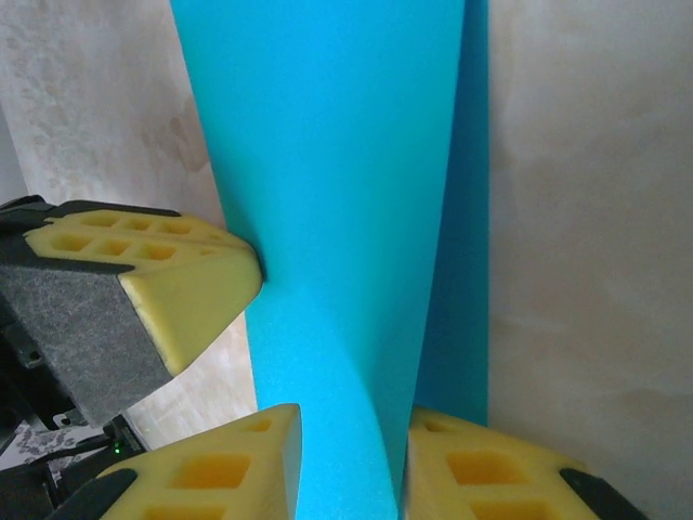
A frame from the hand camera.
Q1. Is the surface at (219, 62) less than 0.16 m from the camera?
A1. yep

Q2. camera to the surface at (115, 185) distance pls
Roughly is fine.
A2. About 0.24 m from the camera.

